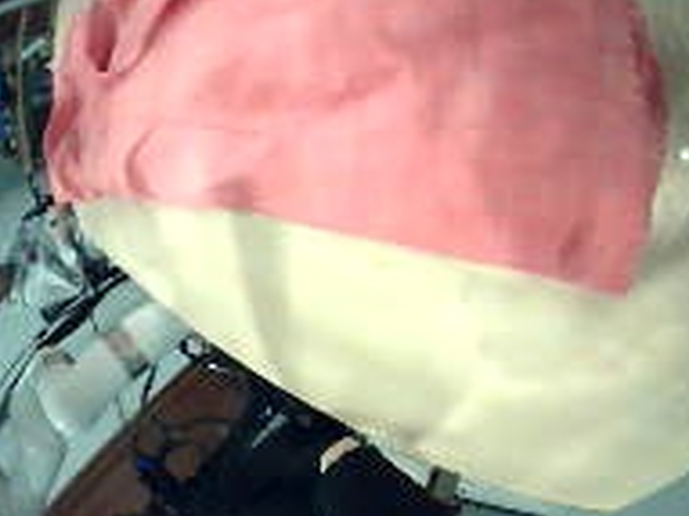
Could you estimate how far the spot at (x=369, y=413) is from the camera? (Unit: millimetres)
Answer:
260
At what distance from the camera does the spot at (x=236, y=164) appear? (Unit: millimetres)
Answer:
172
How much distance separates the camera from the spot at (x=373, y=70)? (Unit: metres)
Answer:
0.115
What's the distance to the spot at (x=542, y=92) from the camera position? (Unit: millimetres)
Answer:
81
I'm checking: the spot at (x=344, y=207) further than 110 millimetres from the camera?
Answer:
Yes
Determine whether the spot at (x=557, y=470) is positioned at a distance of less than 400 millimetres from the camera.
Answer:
Yes
